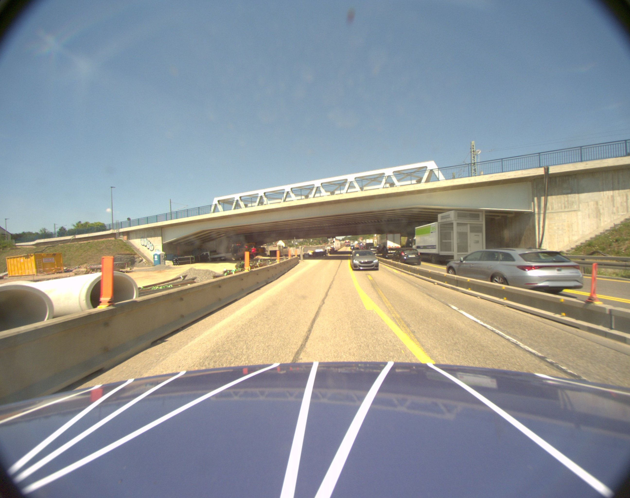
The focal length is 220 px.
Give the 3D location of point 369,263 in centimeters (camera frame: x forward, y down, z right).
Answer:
(1579, 89, 382)

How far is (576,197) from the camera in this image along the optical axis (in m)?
18.2

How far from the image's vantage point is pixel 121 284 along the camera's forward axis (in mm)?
5157

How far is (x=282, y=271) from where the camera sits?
45.4 ft

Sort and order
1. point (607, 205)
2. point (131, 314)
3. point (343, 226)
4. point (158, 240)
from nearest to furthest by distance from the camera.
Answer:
point (131, 314)
point (607, 205)
point (158, 240)
point (343, 226)

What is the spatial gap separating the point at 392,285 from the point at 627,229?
1883 cm

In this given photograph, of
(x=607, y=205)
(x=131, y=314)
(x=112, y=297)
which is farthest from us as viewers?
(x=607, y=205)

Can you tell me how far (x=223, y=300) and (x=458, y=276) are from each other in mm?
9155

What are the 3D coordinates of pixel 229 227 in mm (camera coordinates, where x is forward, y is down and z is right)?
(35653, -3889, -13911)

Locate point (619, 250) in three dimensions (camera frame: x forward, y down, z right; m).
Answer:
(13.79, -0.05, 18.91)

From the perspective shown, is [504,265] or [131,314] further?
[504,265]

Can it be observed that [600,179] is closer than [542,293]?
No

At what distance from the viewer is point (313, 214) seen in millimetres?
27821

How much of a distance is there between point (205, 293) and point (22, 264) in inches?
1583

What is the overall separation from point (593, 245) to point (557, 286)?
17.2m

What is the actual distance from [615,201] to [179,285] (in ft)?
106

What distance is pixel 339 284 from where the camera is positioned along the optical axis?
10383mm

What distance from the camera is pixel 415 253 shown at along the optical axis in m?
17.4

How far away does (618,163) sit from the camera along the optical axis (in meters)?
16.6

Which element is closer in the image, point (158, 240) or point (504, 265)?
point (504, 265)

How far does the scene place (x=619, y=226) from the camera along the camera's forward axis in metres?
15.8

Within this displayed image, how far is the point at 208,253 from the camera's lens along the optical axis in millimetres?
42277

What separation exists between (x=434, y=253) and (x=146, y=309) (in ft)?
63.7
